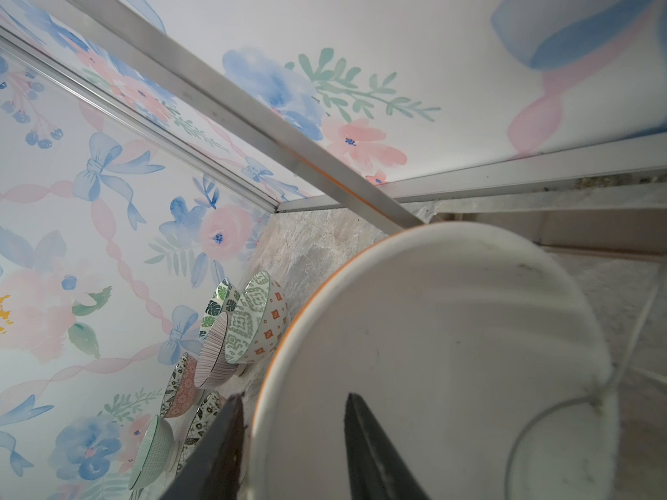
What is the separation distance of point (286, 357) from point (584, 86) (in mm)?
214

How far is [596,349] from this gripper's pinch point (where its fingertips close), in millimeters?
99

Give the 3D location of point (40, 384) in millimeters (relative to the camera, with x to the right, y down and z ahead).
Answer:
(-629, 272, 516)

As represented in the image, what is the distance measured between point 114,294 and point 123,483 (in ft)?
1.46

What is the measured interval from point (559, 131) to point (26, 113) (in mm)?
836

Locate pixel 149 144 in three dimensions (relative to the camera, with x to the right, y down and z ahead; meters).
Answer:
(-0.430, -0.232, 0.600)

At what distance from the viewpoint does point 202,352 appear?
1.495 ft

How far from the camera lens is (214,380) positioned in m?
0.38

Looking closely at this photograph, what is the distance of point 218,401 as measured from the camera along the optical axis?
340mm

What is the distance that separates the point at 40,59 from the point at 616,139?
0.84m

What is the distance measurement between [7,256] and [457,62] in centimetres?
79.7

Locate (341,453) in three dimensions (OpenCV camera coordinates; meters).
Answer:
(0.002, 0.060, 0.089)

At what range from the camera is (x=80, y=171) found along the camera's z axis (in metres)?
0.54

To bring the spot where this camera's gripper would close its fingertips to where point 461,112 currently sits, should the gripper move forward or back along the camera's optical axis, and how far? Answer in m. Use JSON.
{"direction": "forward", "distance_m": 0.133}

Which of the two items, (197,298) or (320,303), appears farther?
(197,298)

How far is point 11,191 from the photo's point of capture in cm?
47.6

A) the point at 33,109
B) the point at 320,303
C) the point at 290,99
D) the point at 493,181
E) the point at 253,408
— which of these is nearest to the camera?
the point at 320,303

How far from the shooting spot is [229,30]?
0.24 m

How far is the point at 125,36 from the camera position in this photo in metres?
0.08

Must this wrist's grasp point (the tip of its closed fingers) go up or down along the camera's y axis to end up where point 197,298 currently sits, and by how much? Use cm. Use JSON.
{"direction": "down", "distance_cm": 6.7}

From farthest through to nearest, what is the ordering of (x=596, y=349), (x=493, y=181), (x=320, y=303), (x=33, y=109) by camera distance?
(x=33, y=109)
(x=493, y=181)
(x=596, y=349)
(x=320, y=303)

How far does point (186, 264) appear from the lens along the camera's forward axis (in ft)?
2.17

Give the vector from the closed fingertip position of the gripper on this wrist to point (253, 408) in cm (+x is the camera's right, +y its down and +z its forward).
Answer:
(-9.1, 14.4, 26.2)

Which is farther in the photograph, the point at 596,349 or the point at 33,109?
the point at 33,109

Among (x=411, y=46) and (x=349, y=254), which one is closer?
(x=411, y=46)

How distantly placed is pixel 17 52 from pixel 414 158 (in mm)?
761

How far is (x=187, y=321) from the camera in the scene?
670 millimetres
